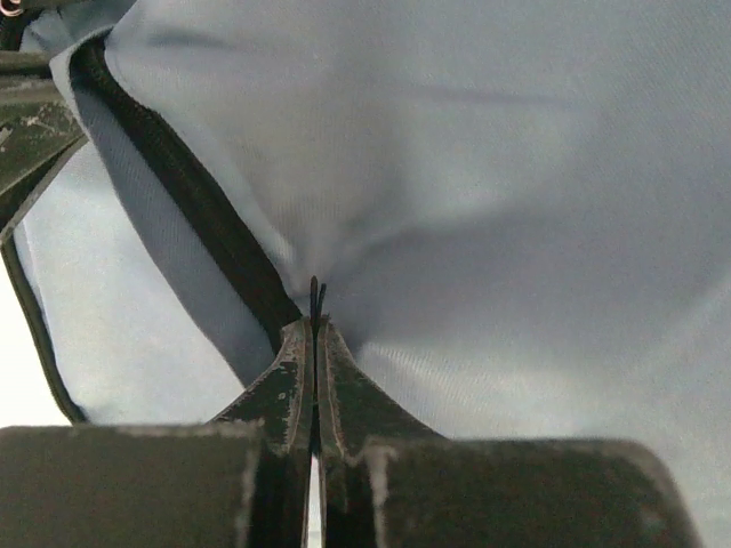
The camera is separated from the spot at pixel (x=80, y=46) by 146 millimetres.
The spot at pixel (x=730, y=314) appears at a camera distance of 126 millimetres.
The camera is separated from the spot at pixel (x=216, y=522) by 29 millimetres.
The range from the camera to the spot at pixel (x=471, y=344) is 146 millimetres.
The actual distance between the spot at pixel (x=471, y=344) and the spot at pixel (x=730, y=314) is close to 62 millimetres.
The depth of the spot at pixel (x=553, y=407) is 143 millimetres.
The spot at pixel (x=233, y=56) lies at roughly 139 millimetres from the camera.
